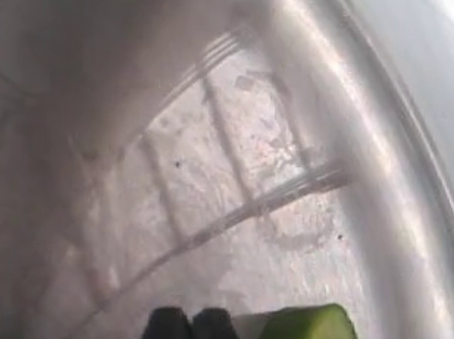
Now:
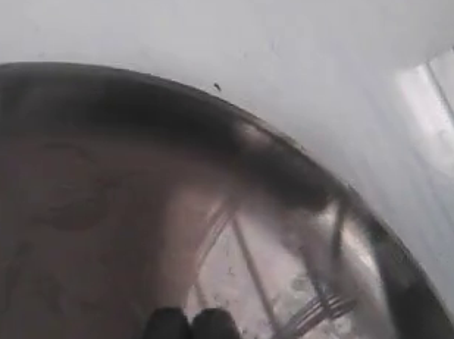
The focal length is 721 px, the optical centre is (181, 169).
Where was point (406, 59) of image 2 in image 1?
out of view
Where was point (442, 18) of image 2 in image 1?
out of view
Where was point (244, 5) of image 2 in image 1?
out of view
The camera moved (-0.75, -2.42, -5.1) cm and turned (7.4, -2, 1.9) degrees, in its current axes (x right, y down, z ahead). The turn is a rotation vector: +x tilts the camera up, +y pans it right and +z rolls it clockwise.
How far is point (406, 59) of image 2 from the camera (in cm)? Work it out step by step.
Same point in image 1: out of view, so can't triangulate
Estimated depth ≈ 33.0 cm
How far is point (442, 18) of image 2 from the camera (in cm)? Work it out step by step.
Same point in image 1: out of view, so can't triangulate
Estimated depth ≈ 36.2 cm
